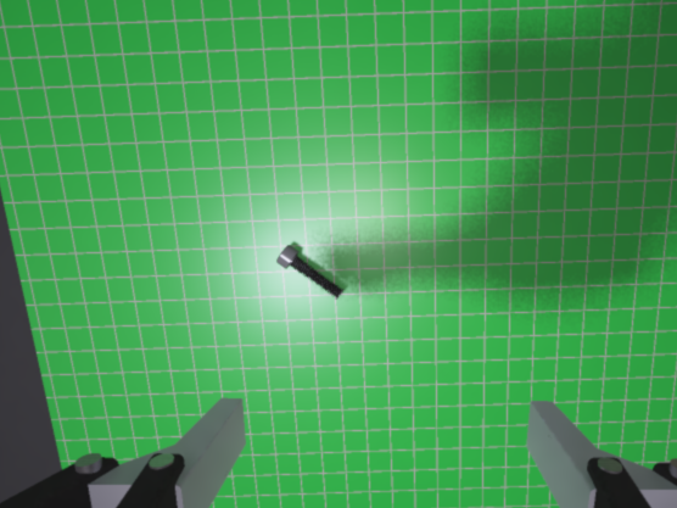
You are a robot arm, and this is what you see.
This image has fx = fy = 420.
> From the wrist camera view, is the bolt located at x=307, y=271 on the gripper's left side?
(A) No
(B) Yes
B
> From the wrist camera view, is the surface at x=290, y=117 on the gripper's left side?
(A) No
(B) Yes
B
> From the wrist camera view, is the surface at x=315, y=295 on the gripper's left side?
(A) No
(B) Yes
B
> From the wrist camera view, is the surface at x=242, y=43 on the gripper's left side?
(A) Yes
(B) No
A
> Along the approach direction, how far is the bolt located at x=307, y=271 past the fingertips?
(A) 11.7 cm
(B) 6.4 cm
A
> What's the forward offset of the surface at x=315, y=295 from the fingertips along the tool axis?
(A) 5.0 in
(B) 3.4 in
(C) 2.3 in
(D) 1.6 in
A
